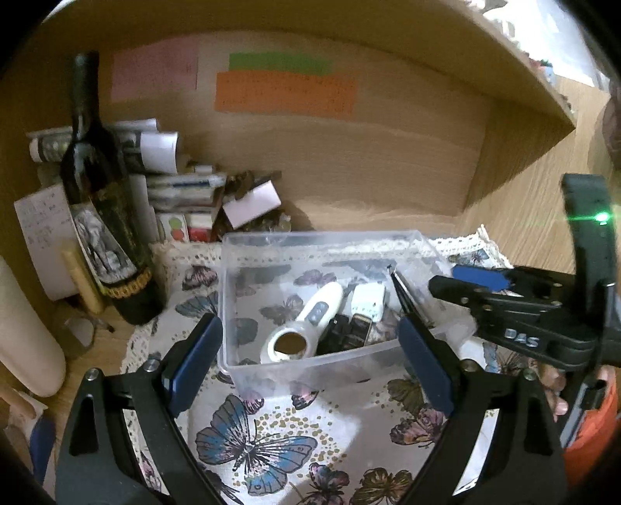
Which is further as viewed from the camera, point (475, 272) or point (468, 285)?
point (475, 272)

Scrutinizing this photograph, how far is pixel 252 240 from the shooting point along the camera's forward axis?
0.265 meters

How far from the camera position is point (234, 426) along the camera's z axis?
0.150 metres

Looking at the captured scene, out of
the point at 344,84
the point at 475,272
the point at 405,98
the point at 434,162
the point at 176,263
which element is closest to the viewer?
the point at 475,272

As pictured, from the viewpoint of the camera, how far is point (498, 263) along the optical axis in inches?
14.55

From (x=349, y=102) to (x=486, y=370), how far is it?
0.418 m

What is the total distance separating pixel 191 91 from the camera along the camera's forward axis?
0.812ft

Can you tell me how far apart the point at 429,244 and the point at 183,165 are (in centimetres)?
34.0

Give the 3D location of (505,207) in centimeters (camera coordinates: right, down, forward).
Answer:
(38.6, -8.6, 35.0)

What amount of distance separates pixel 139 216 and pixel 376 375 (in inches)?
11.56

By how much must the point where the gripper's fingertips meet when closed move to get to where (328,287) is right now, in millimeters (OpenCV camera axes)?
(21, 9, 148)

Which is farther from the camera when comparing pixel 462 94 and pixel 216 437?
pixel 462 94

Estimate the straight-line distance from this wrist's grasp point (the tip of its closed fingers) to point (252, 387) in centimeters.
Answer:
8.6

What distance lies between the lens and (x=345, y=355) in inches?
5.84

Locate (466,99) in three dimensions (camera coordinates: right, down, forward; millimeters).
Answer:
(303, -294, 318)

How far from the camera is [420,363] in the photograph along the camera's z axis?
0.271 feet

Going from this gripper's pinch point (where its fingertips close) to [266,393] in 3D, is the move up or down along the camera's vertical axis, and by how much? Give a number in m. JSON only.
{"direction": "down", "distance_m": 0.082}

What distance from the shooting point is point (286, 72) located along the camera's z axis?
0.868 feet

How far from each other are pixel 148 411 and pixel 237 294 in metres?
0.233

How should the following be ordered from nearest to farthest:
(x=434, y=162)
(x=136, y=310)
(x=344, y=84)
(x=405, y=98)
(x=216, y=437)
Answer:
(x=216, y=437) < (x=136, y=310) < (x=344, y=84) < (x=405, y=98) < (x=434, y=162)

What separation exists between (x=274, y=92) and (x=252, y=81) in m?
0.036

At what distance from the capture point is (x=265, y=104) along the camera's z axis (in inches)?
11.34

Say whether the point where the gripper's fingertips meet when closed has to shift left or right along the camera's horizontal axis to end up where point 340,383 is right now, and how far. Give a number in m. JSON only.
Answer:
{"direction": "right", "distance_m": 0.028}

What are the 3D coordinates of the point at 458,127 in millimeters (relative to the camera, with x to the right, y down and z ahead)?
(289, -240, 356)

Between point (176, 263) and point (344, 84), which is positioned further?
point (344, 84)

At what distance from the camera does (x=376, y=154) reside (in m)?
0.369

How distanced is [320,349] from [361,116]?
13.03 inches
